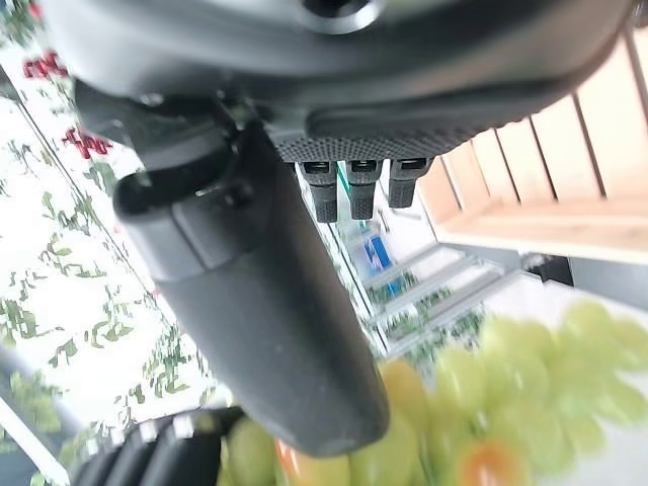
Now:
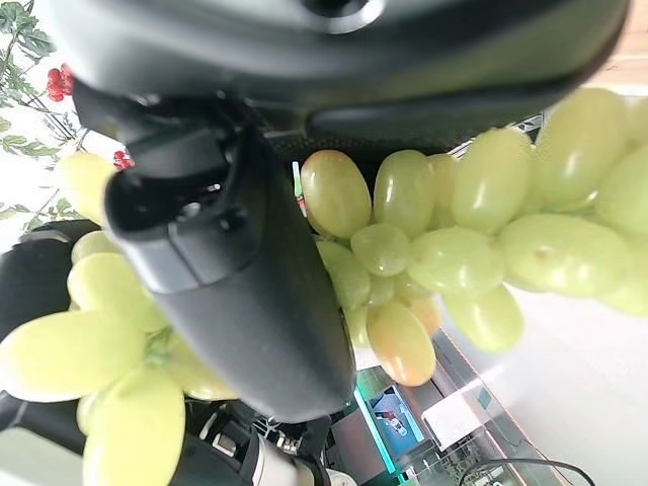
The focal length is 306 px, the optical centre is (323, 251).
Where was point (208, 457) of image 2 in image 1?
out of view
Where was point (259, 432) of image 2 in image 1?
out of view
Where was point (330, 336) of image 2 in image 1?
on the gripper
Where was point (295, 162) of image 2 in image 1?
on the gripper
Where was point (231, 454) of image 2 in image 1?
out of view
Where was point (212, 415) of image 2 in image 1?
out of view
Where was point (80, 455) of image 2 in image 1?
out of view
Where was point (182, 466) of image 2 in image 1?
out of view
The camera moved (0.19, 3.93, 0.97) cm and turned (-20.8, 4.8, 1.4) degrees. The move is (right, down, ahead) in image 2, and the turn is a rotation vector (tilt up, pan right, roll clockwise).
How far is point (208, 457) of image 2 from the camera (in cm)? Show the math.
Same point in image 1: out of view, so can't triangulate
Estimated depth ≈ 14.7 cm
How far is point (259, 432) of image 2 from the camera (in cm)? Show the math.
Same point in image 1: out of view, so can't triangulate
Estimated depth ≈ 18.9 cm
